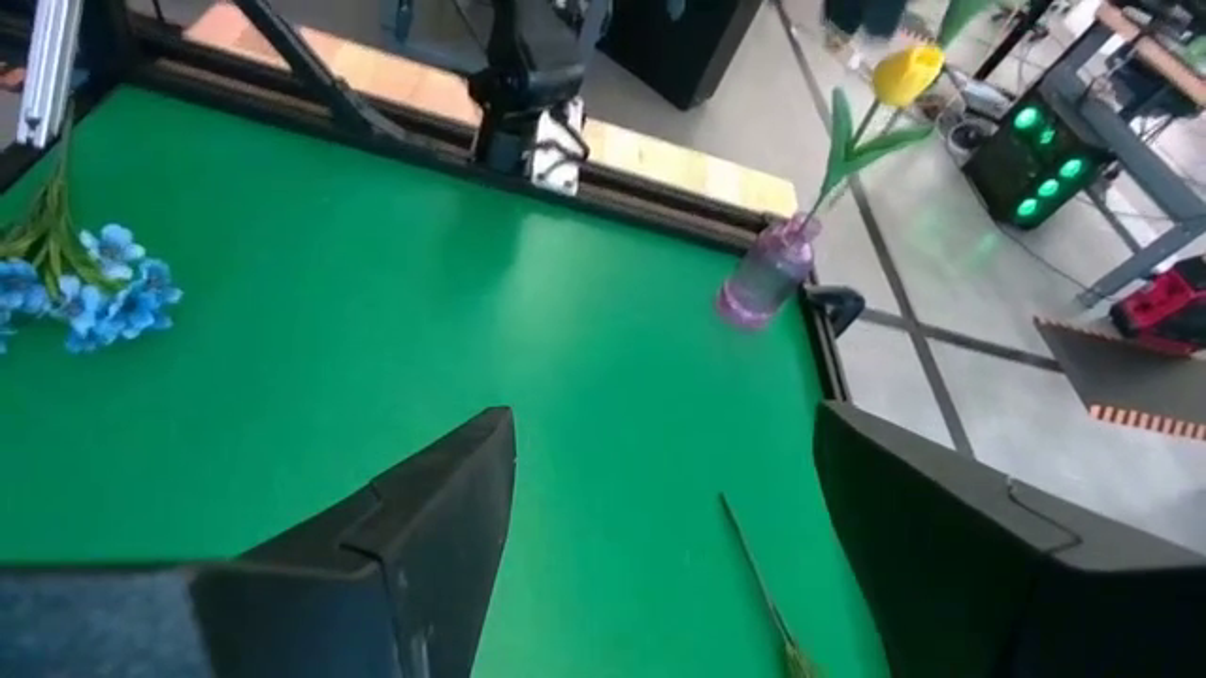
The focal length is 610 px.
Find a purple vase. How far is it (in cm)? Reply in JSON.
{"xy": [767, 275], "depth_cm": 60.5}
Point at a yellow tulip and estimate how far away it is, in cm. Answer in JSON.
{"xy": [907, 72], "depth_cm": 39.1}
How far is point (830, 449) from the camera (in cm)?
10.0
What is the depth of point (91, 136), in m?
0.53
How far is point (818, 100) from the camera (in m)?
3.16
